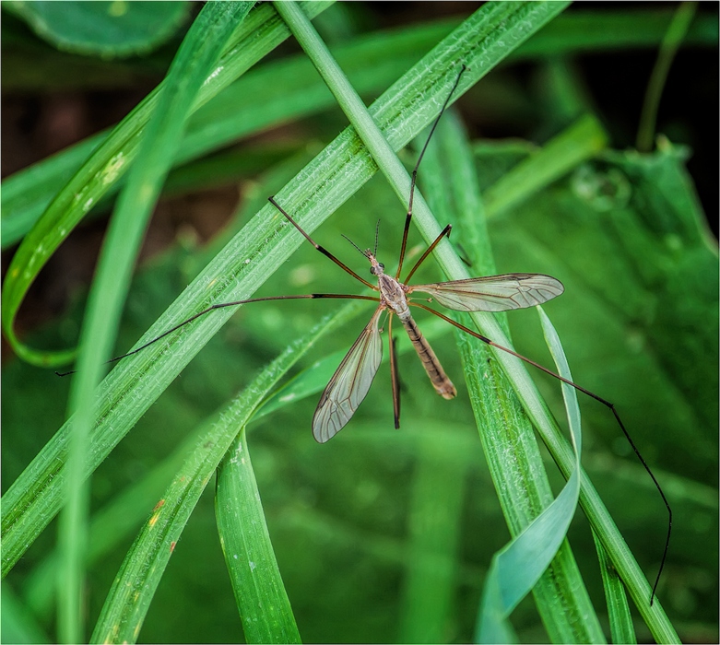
Work out how far the long narrow leaf seen at (499,396) is from the camera's viewpoint. Reply in plain English.
The camera depth at the long narrow leaf seen at (499,396) is 9.0 cm.

How distant is point (191,76) from the long narrow leaf seen at (499,396)? Reply in plain English.
The Euclidean distance from the long narrow leaf seen at (499,396) to point (191,76) measures 4.5 cm.

Point (658,221) and point (191,76): which one is nearer to the camera? Reply in plain English.
Between point (658,221) and point (191,76), the one closer to the camera is point (191,76).

Can you tell how far point (343,476) is from the camera? Reply in plain English.
Point (343,476) sits 13.2 cm from the camera.

Point (343,476) is how far from point (520,216)? Reply in plain English.
Point (520,216) and point (343,476) sit about 4.7 cm from each other.

Let me know the depth of point (520,216). Reply in plain English.
The z-distance from the camera to point (520,216) is 12.6 cm.

